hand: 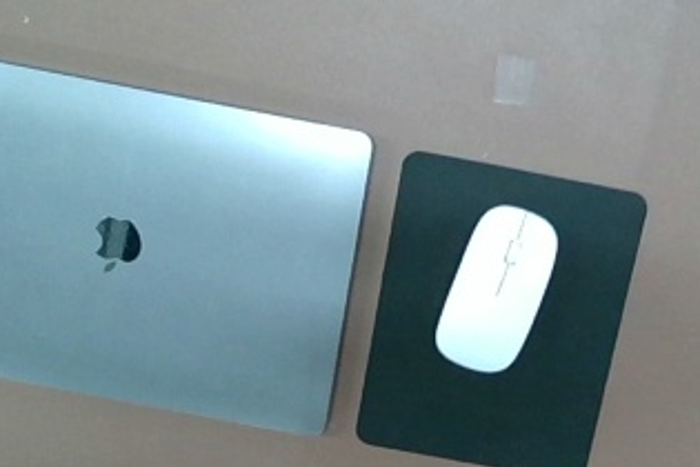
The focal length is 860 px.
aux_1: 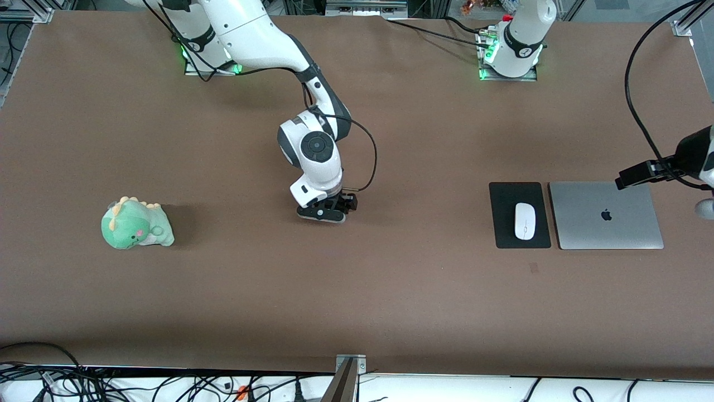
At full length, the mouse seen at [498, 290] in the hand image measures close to 110 millimetres.
